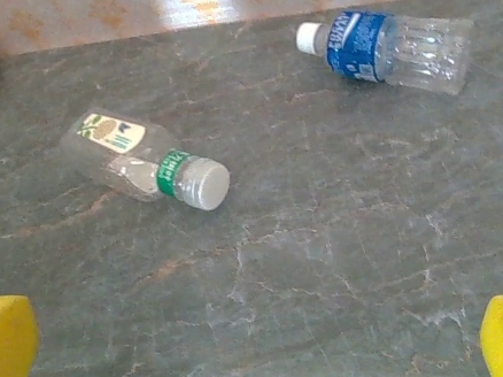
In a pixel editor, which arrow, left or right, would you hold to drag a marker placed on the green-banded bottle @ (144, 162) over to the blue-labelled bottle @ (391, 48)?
right

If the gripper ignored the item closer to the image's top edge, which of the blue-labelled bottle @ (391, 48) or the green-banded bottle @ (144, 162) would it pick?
the green-banded bottle

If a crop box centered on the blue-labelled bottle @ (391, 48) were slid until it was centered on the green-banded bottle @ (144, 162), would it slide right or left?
left

